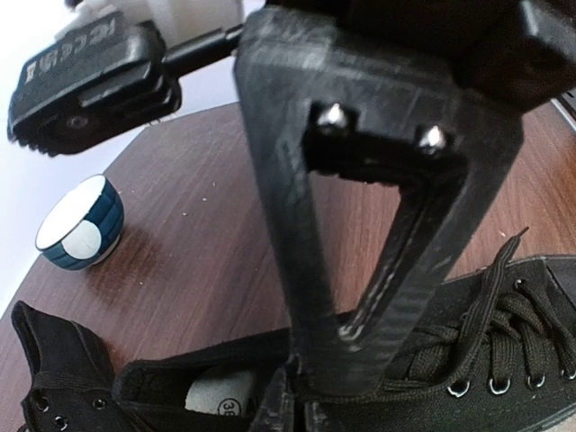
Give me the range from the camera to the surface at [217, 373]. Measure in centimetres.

Roughly 11.4 centimetres.

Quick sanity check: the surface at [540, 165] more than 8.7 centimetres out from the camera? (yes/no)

Yes.

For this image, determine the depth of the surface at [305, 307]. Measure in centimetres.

Roughly 6.4 centimetres.

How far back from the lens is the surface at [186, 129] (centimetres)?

Roughly 47.0 centimetres.

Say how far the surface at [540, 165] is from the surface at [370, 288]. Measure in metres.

Roughly 0.239 metres.

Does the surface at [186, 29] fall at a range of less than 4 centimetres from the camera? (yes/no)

No.

